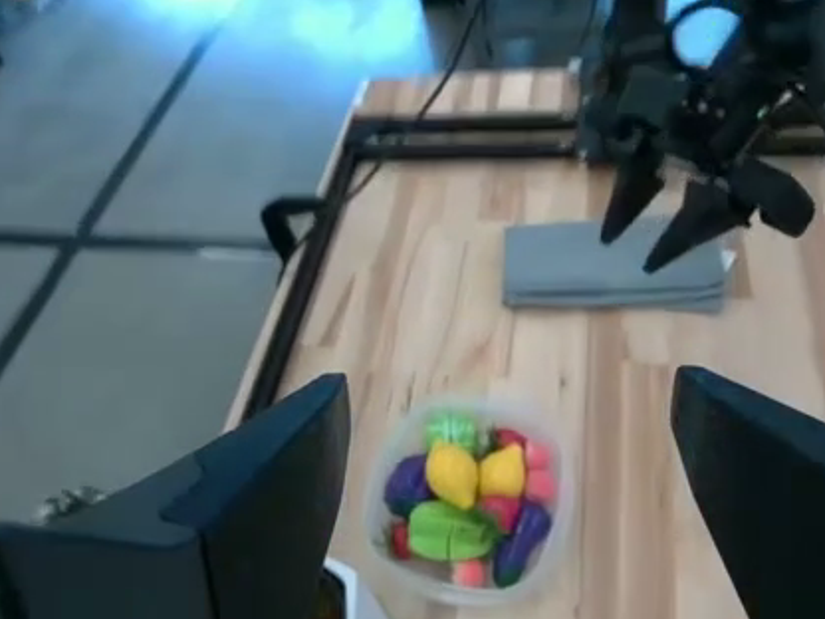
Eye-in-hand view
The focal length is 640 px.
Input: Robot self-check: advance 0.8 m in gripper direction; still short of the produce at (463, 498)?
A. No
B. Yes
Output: A
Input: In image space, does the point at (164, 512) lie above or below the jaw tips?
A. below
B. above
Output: A
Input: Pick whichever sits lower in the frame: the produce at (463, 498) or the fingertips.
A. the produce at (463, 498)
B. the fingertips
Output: A
